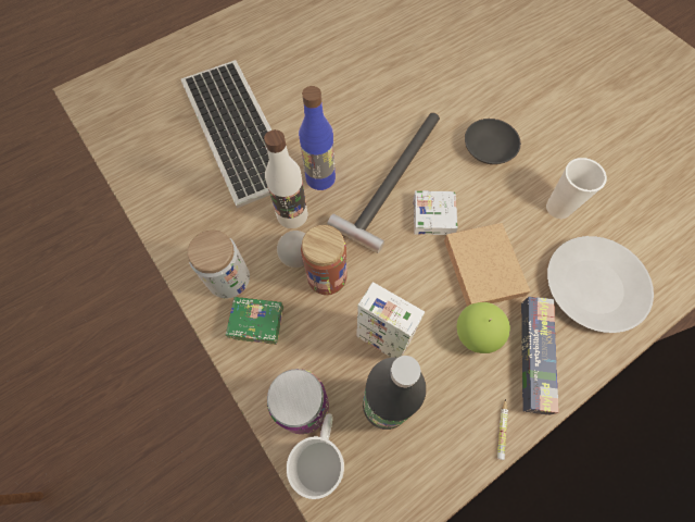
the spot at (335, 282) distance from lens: 77.8 centimetres
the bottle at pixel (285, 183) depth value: 75.2 centimetres
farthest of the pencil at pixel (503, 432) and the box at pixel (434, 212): the box
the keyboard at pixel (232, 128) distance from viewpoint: 96.2 centimetres
